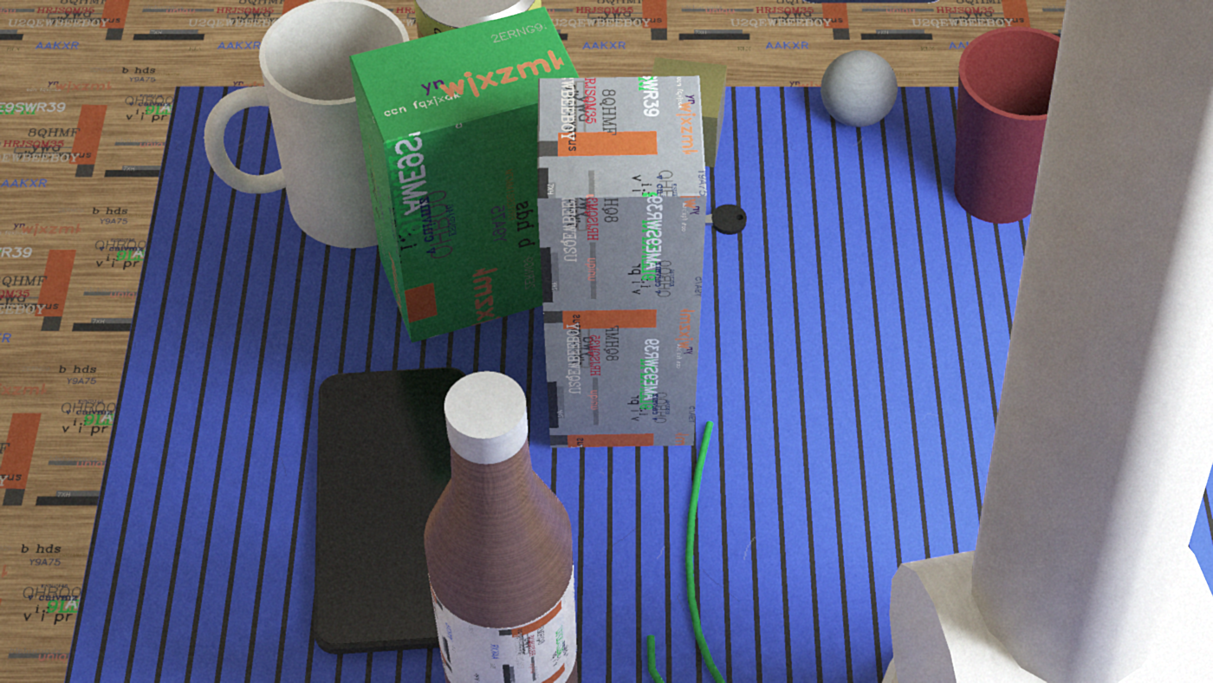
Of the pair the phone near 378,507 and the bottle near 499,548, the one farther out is the phone.
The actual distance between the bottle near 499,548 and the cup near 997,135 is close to 0.39 meters.
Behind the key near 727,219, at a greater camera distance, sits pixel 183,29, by 1.31 meters.
